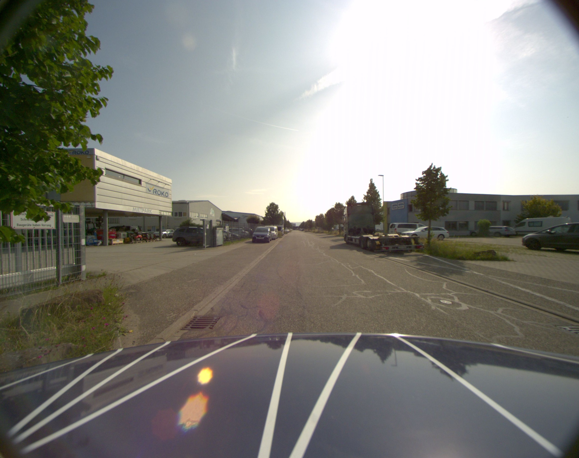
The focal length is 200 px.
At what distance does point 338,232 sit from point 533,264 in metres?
31.7

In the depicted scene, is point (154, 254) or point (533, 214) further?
point (533, 214)

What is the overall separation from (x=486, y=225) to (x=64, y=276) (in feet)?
125

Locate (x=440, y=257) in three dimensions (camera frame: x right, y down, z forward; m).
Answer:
(7.64, 1.36, 10.39)

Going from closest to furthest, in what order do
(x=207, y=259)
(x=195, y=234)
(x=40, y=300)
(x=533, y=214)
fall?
(x=40, y=300), (x=207, y=259), (x=195, y=234), (x=533, y=214)

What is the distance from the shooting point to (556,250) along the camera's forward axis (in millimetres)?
11433

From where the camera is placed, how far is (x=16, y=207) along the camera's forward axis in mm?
1444

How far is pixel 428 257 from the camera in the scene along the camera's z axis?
426 inches

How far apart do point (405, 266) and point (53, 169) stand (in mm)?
10143

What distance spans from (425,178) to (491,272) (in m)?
6.64

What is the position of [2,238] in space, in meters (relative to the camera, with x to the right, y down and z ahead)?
(-2.31, 0.05, 1.63)

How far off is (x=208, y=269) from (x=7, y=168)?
7.06 metres

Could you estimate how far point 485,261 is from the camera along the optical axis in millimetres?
8848

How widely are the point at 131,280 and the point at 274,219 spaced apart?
1003 inches

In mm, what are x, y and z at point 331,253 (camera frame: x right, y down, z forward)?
(2608, 1450, 13047)

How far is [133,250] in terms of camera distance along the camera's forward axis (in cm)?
1502

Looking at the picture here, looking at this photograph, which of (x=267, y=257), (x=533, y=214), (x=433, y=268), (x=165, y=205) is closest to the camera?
(x=433, y=268)

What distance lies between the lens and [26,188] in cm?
196

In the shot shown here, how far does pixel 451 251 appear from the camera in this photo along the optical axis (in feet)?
34.1

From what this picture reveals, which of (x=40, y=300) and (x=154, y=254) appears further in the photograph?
(x=154, y=254)

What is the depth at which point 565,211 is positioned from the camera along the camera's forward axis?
35.2 metres

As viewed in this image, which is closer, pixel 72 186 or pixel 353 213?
pixel 72 186

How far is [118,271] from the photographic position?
25.7ft
